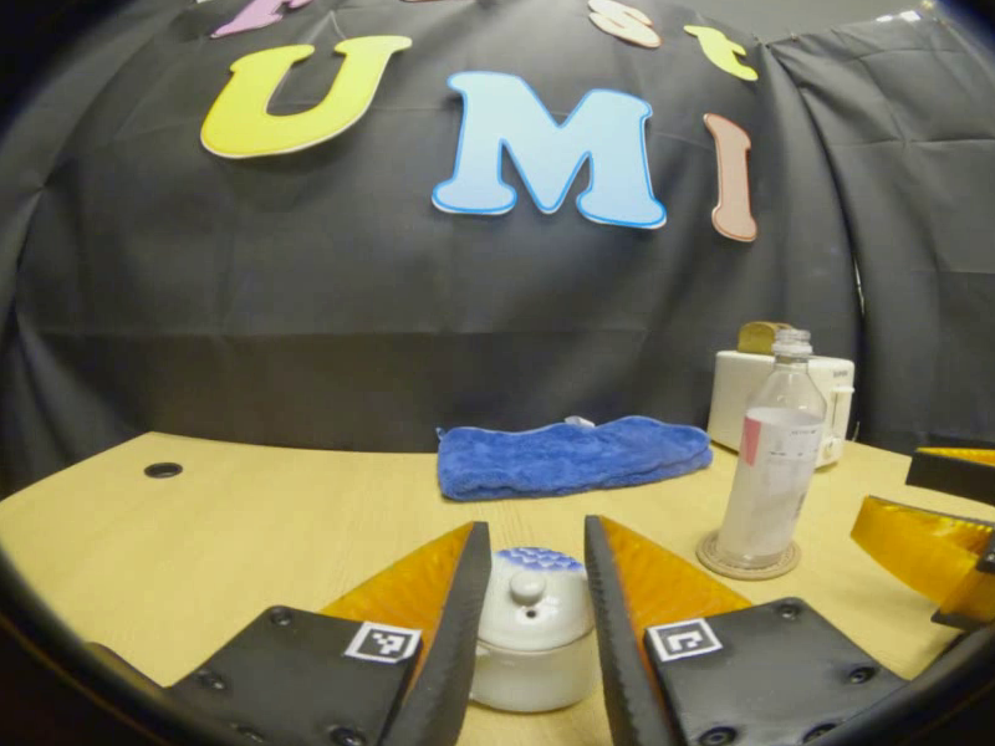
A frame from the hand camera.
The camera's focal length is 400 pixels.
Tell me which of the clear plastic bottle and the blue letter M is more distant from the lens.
The blue letter M.
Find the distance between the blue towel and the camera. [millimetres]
492 millimeters.
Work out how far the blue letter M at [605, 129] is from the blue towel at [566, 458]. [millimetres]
621 millimeters.
